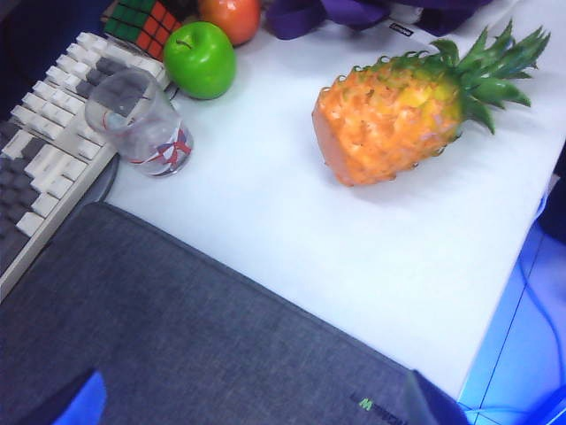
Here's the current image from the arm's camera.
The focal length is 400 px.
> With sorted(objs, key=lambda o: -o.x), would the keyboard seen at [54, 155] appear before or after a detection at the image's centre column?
After
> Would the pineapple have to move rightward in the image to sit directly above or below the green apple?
No
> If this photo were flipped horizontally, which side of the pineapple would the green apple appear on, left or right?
Right
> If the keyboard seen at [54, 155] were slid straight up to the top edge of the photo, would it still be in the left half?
Yes
